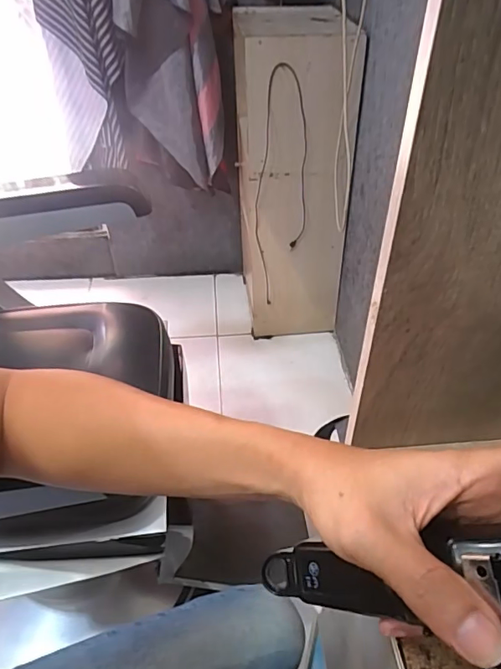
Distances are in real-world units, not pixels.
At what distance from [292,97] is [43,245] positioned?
3.626 ft

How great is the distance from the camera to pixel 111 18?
4.452 ft

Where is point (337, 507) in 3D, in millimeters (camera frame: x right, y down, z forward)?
(43, 86, 232)

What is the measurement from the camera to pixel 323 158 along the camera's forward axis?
140.0cm

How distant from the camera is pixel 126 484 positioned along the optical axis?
34.8 cm

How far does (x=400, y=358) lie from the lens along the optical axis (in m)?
0.276

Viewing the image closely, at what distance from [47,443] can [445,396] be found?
27.4 cm

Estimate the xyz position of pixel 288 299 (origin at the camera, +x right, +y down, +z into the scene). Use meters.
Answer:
(0.136, -0.101, 1.685)

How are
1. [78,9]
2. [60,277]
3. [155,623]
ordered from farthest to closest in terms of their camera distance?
[60,277]
[78,9]
[155,623]

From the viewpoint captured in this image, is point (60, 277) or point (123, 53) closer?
point (123, 53)

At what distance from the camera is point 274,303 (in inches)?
66.81

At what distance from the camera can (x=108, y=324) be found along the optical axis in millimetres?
947

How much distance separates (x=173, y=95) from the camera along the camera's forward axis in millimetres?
1476

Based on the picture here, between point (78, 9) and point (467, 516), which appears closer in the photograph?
point (467, 516)

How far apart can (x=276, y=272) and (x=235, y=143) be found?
1.571ft

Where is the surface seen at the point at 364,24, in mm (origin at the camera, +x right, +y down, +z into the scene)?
(275, -715, 1218)

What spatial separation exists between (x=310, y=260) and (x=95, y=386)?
1.266 metres

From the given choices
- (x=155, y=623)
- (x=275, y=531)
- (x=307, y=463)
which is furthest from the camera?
(x=275, y=531)

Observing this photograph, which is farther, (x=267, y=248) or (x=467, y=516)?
(x=267, y=248)

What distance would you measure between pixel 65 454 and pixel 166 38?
1.321 meters

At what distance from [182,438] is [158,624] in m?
0.366

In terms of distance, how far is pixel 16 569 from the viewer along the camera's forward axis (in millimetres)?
664

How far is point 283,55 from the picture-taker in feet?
4.030
